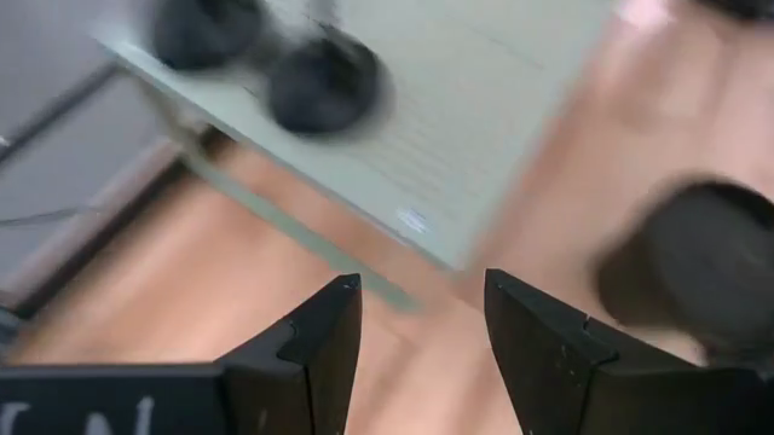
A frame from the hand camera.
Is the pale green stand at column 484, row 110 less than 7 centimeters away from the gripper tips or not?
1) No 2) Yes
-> 1
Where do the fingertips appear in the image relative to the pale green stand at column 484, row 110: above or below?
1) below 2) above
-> 1
